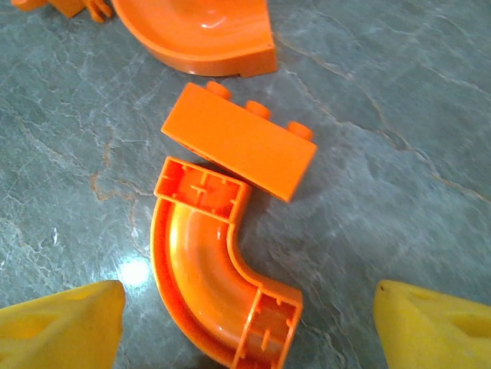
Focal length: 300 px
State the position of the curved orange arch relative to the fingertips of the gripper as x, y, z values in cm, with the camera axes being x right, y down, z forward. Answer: (-1.8, 0.2, 1.6)
